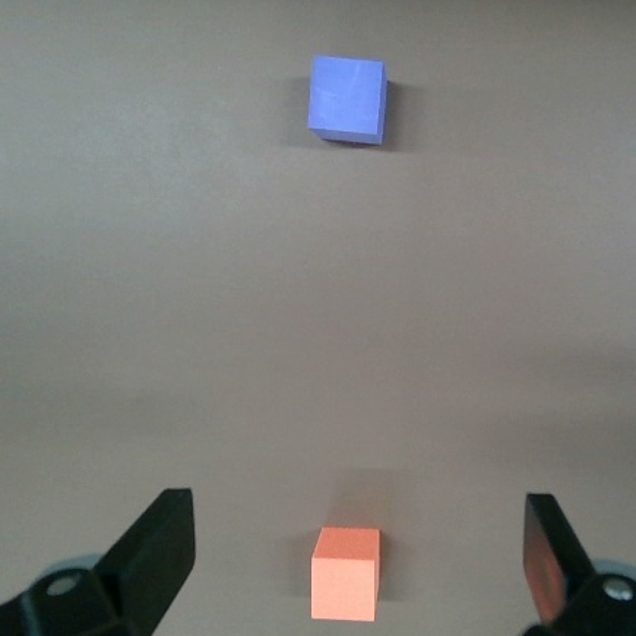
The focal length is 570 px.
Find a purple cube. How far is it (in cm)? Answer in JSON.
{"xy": [348, 98], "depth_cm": 47.3}
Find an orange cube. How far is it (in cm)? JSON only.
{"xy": [345, 573], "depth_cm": 53.3}
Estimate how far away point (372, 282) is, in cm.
55.0
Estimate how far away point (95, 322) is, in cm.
56.1
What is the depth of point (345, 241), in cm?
54.5
